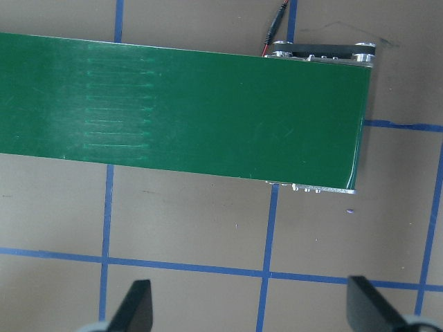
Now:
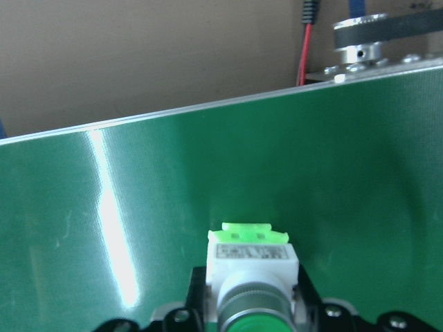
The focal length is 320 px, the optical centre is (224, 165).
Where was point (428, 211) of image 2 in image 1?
[280, 118]
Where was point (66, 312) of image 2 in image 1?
[126, 121]
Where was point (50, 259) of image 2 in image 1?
[130, 95]
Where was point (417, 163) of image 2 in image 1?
[279, 96]
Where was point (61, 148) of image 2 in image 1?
[151, 52]
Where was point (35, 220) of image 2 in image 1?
[130, 77]
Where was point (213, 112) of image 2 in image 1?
[210, 55]
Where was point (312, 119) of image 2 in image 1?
[244, 68]
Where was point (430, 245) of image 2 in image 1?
[280, 134]
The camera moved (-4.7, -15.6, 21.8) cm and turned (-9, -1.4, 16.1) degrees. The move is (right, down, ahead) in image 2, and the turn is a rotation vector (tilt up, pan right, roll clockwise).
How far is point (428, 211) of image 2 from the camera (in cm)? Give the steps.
In image 1: (280, 118)
Lens distortion: small
Corrected for the turn = (280, 118) rotated by (9, 1.4, -16.1) degrees = (267, 50)
Parallax in x = 267 − 428 = -161 px
Pixels from centre = 267 − 224 = 43 px
Depth = (focal length × move right − pixels from centre × move ahead) / parallax = (320 × (-4.7) − 43 × 21.8) / (-161) = (-1504 − 937.4) / (-161) = -2441.4 / (-161) = 15.2 cm
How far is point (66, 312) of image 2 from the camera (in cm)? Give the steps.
In image 1: (126, 121)
Lens distortion: small
Corrected for the turn = (126, 121) rotated by (9, 1.4, -16.1) degrees = (116, 98)
Parallax in y = 98 − 312 = -214 px
Pixels from centre = 98 − 165 = -67 px
Depth = (focal length × move down − pixels from centre × move ahead) / parallax = (320 × (-15.6) − (-67) × 21.8) / (-214) = (-4992 − (-1460.6)) / (-214) = -3531.4 / (-214) = 16.5 cm
